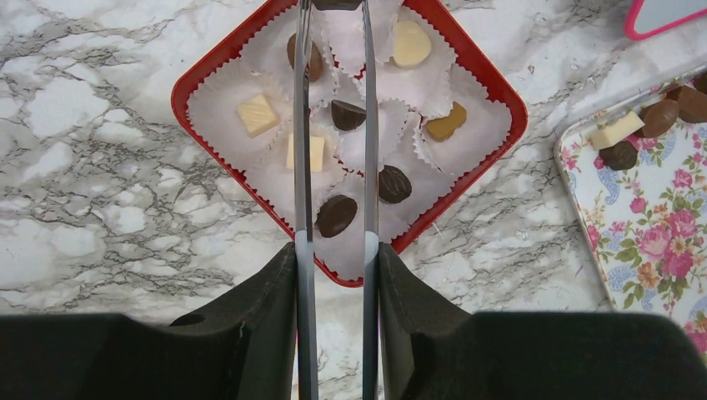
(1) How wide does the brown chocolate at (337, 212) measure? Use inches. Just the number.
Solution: 1.4
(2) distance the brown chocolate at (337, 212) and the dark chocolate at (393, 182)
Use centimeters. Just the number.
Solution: 4.9
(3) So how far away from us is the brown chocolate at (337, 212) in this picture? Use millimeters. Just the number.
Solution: 277
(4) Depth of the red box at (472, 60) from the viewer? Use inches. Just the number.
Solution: 10.4
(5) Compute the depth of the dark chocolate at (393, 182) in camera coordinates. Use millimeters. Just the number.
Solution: 281
